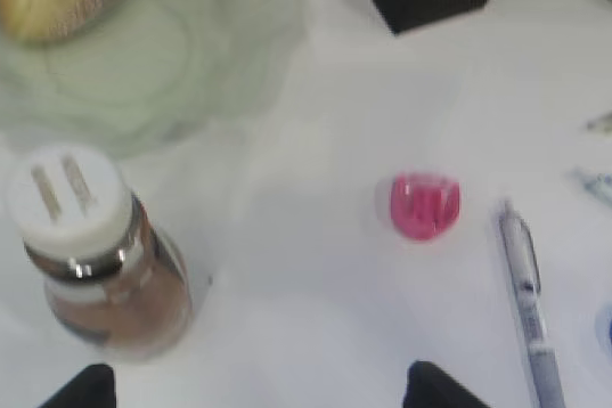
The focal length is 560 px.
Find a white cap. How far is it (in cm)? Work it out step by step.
Location: (68, 194)
Edge pixels: (42, 149), (97, 255)
Span in the image = sqrt((97 - 42)^2 + (255 - 149)^2) = 119 px
Actual span: about 3.5 cm
Depth = focal length * actual span / span in the image = 560 * 3.5 / 119 = 16.5 cm
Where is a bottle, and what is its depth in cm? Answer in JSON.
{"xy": [116, 287], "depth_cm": 18.9}
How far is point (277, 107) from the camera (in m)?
0.354
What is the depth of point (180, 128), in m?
0.344
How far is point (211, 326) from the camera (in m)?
0.305
